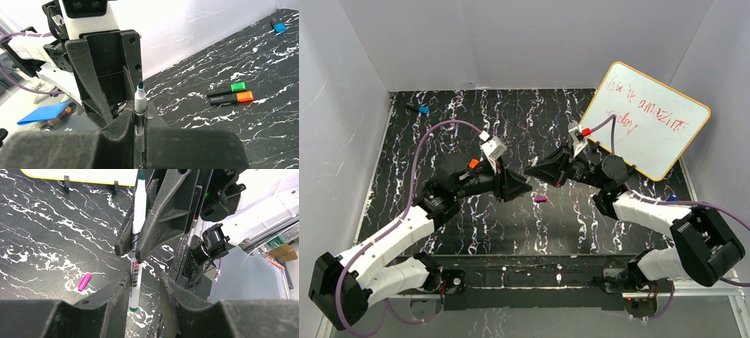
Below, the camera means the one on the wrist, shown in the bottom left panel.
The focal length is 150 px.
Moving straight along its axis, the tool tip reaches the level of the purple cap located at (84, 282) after 8.6 cm.
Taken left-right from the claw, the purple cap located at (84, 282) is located 13.5 cm left.
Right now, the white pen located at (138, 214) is 6.0 cm from the gripper tips.
